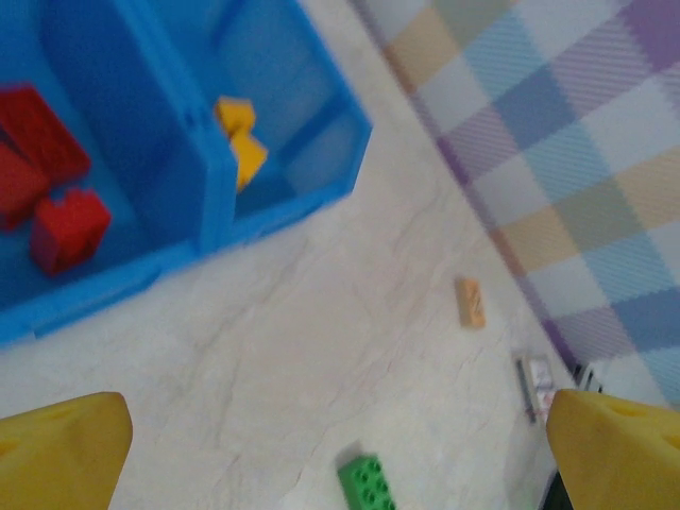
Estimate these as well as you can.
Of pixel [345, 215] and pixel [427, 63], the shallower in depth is pixel [345, 215].
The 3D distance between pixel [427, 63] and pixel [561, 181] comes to 272 mm.
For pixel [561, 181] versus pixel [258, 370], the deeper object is pixel [561, 181].
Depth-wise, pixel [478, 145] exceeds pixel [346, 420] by 290 mm.
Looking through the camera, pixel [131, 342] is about 281 mm away.
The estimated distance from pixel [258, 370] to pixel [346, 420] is 94 mm.
